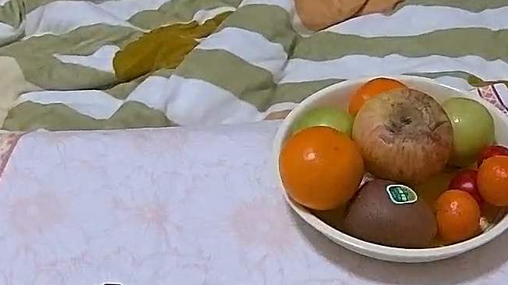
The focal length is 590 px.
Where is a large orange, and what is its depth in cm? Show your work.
Position in the image: (321, 163)
Opposite edges: (308, 127), (335, 208)
Apparent span = sqrt((335 - 308)**2 + (208 - 127)**2) = 85 px
Actual span ~ 5.8 cm
Distance from the camera = focal length * actual span / apparent span = 590 * 5.8 / 85 = 40.3 cm
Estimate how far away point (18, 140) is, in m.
0.509
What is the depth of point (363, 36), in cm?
97.9
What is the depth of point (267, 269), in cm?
40.5
